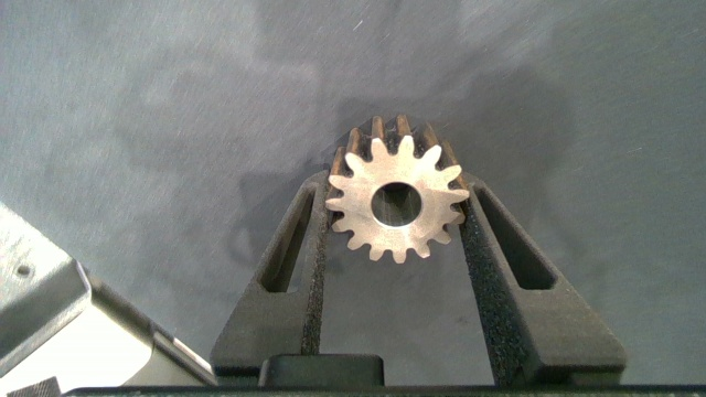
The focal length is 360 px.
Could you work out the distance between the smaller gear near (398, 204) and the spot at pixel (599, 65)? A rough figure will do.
About 7 cm, straight-line.
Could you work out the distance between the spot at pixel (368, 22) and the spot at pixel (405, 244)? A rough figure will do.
About 7 cm, straight-line.
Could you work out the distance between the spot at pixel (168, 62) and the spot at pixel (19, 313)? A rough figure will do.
About 22 cm, straight-line.
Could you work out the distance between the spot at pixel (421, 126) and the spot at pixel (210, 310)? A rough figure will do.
About 12 cm, straight-line.
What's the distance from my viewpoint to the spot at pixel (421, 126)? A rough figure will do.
Its depth is about 12 cm.
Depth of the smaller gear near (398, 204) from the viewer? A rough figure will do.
12 cm or so.
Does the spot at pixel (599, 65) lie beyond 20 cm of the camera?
no
